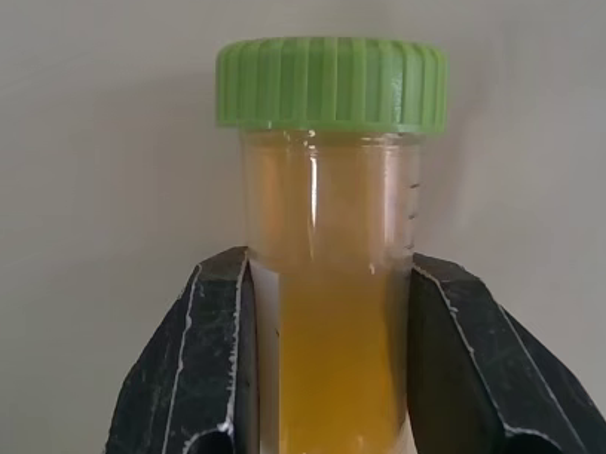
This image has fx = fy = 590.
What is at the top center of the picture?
A green screw cap
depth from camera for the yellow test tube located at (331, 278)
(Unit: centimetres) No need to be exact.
It's roughly 8 cm from the lens.
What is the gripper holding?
A clear container of yellow liquid
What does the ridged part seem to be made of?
It seems to be made of plastic.
